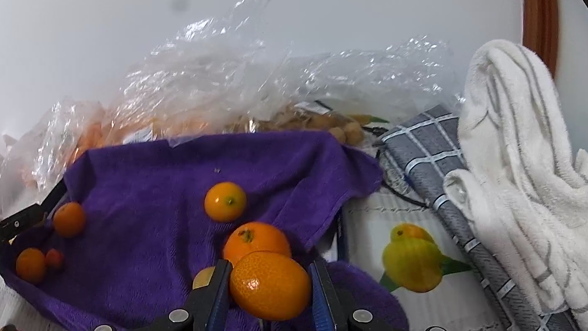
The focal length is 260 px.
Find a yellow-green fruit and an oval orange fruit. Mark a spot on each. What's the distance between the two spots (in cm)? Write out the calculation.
Yellow-green fruit: at (412, 261), depth ≈ 16.5 cm
Oval orange fruit: at (271, 286), depth ≈ 9.8 cm
Gap in the image plane ≈ 10.5 cm
Depth gap = 16.5 - 9.8 = 6.7 cm
Total distance = sqrt(gap in the image plane^2 + depth gap^2) = sqrt(10.5^2 + 6.7^2) = 12.5 cm
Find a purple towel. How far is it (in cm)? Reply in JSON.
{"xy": [148, 237], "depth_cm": 20.4}
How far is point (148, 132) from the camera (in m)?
0.284
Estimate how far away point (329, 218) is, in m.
0.168
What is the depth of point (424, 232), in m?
0.183
